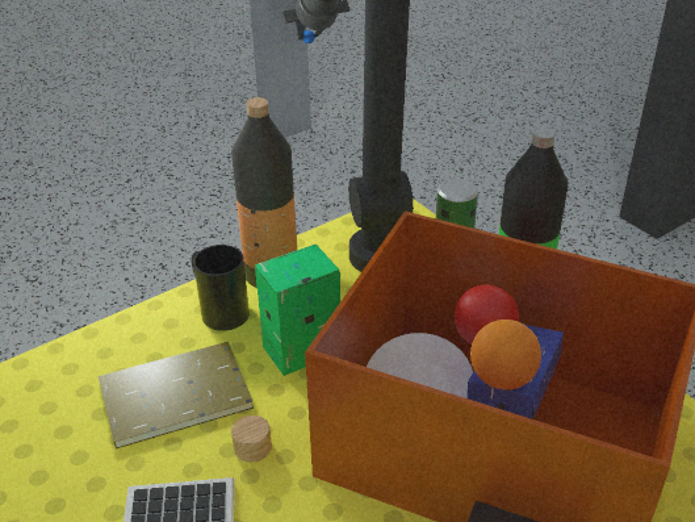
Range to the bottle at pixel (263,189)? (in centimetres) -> 128 cm.
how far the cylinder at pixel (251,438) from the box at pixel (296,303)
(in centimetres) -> 19 cm.
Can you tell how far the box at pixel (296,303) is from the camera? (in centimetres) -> 118 cm.
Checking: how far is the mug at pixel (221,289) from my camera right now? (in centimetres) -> 128 cm.
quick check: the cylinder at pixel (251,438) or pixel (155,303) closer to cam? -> The cylinder at pixel (251,438).
